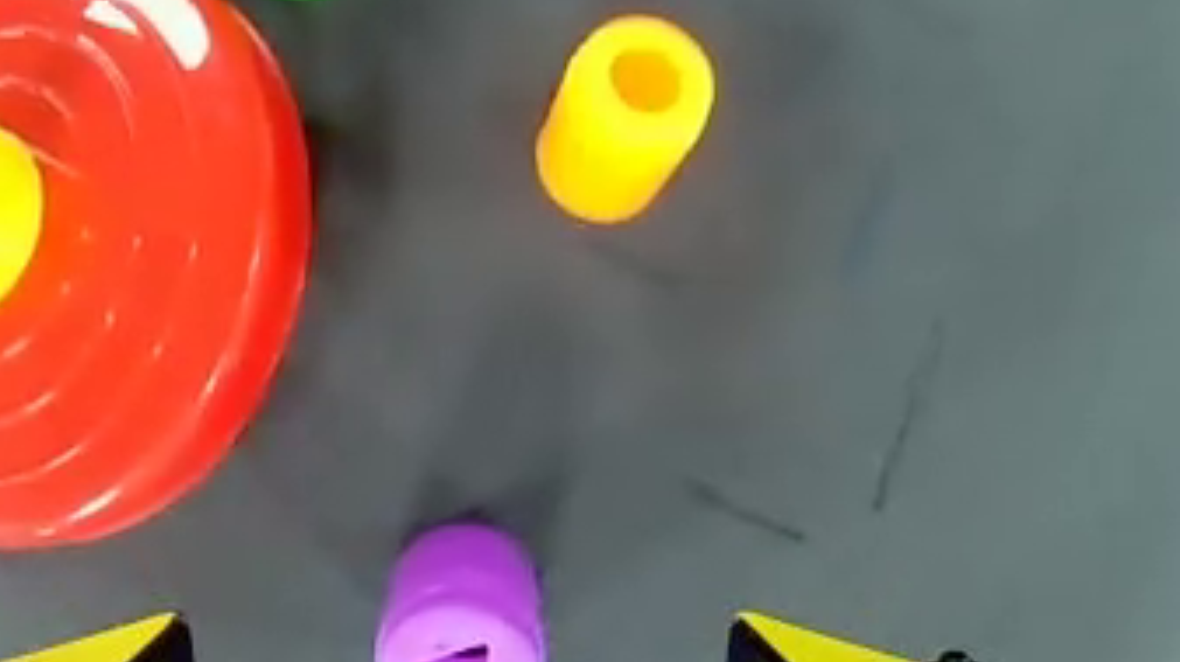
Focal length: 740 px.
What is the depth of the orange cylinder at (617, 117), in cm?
13.6
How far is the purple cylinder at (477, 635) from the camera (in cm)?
13.2
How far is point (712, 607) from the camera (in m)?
0.177
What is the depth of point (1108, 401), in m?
0.176
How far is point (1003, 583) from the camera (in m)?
0.176
